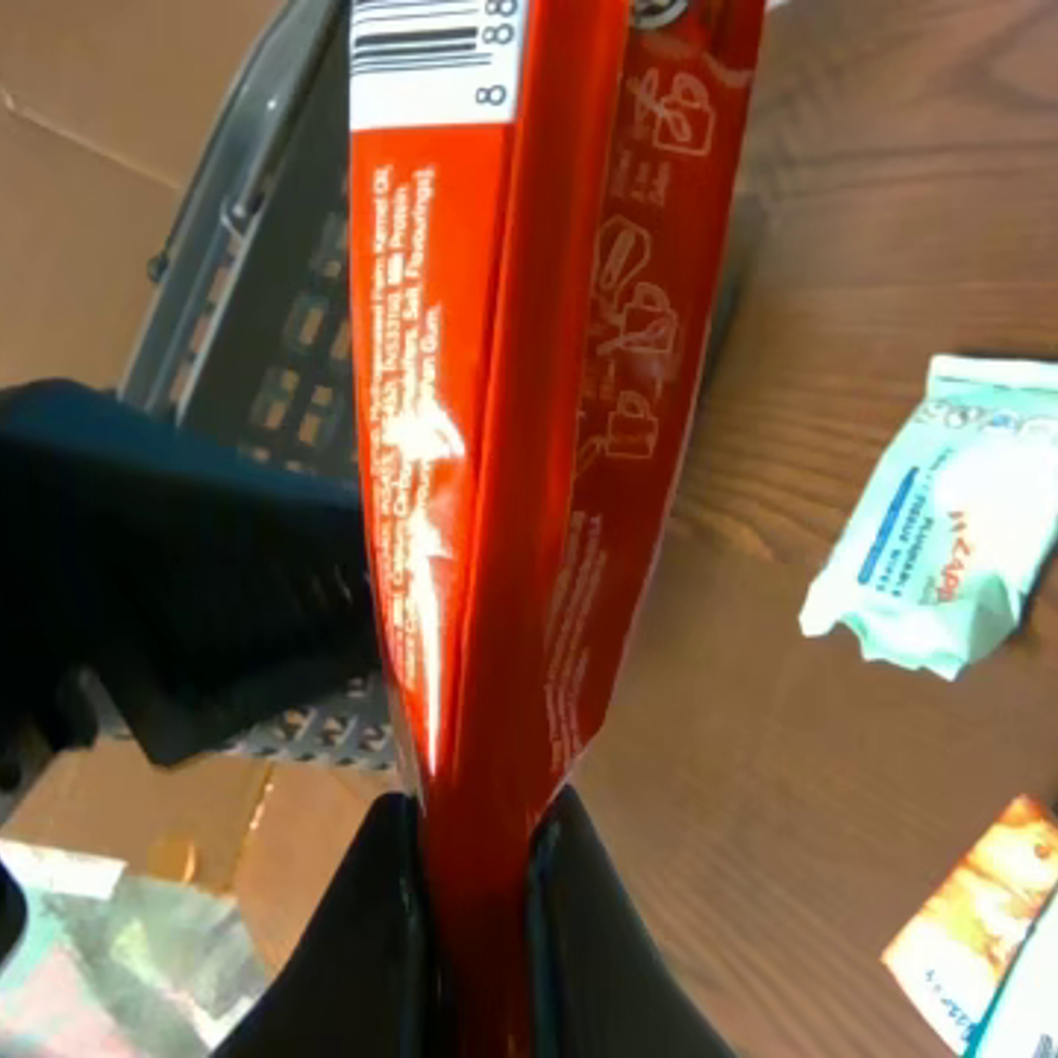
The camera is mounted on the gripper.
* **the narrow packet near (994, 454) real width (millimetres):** 66
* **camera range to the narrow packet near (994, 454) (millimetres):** 342
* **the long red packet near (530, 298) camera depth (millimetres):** 69
